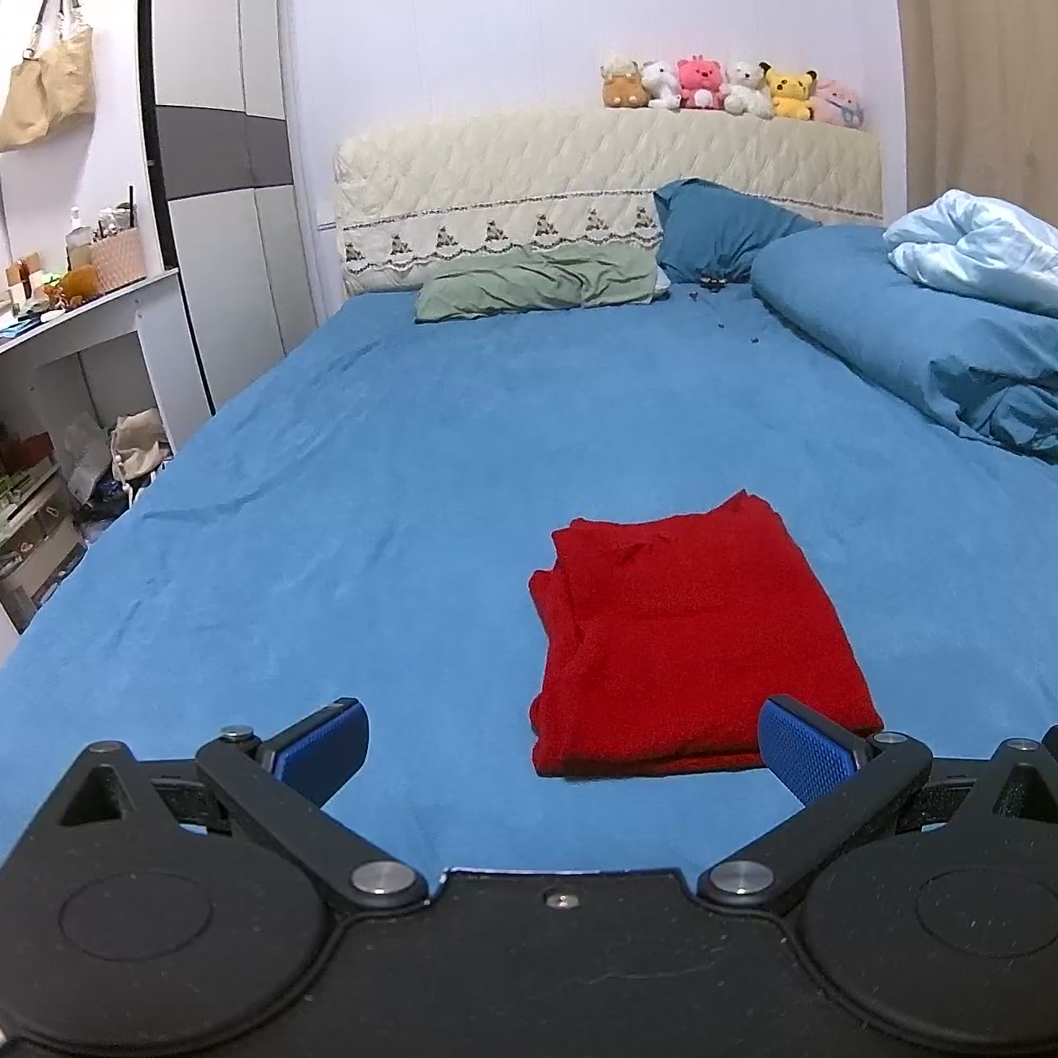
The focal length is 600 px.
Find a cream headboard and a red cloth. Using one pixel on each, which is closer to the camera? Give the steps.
Cream headboard: at (427, 192), depth: about 154.6 cm
Red cloth: at (675, 622), depth: about 42.0 cm
Compare the depths: 42.0 < 154.6
Answer: red cloth
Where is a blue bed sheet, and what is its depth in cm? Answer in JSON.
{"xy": [355, 526], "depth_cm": 62.1}
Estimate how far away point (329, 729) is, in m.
0.114
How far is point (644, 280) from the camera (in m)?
1.377
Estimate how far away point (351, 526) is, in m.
0.621
